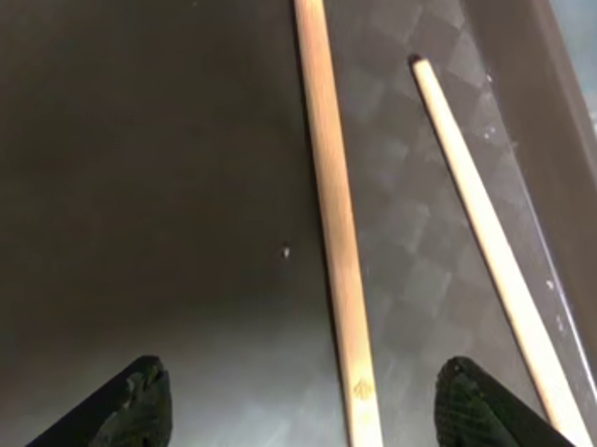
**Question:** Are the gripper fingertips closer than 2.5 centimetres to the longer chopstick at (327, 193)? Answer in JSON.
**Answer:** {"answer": false}

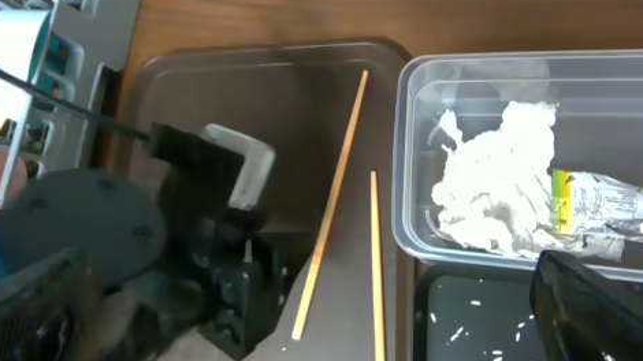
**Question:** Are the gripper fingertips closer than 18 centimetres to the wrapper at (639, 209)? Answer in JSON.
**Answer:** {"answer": false}

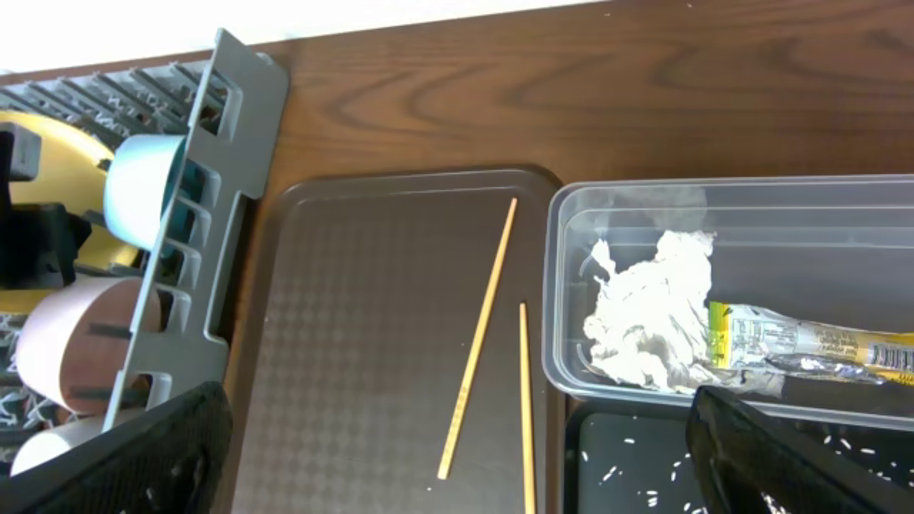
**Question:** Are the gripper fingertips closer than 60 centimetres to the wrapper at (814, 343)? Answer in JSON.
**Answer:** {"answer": true}

